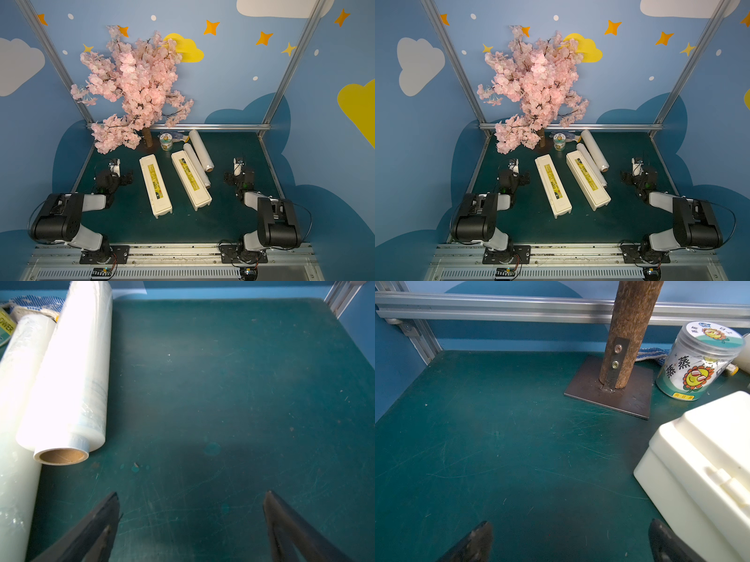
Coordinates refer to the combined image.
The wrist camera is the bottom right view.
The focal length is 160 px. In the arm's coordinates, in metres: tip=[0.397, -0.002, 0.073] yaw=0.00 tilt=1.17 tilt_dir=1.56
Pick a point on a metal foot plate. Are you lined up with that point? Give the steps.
Metal foot plate: at (608, 395)
Where the gripper would land if it went straight down: (567, 540)
Gap right in the picture ≈ 0.067 m
Gap up in the picture ≈ 0.189 m
Picture right, in the arm's axes = (cos(yaw), sin(yaw)) = (cos(0.00), sin(0.00)) = (1.000, 0.000)
Picture up, in the arm's axes = (-sin(yaw), cos(yaw)) = (0.000, 1.000)
Move = gap right × picture right + gap up × picture up = 0.067 × (1.000, 0.000) + 0.189 × (0.000, 1.000) = (0.067, 0.189) m
Target = tip + move = (0.397, -0.002) + (0.067, 0.189) = (0.464, 0.187) m
Length of the move = √(0.067² + 0.189²) = 0.201 m
Lined up (within 0.02 m)? 0.201 ≥ 0.02, so no
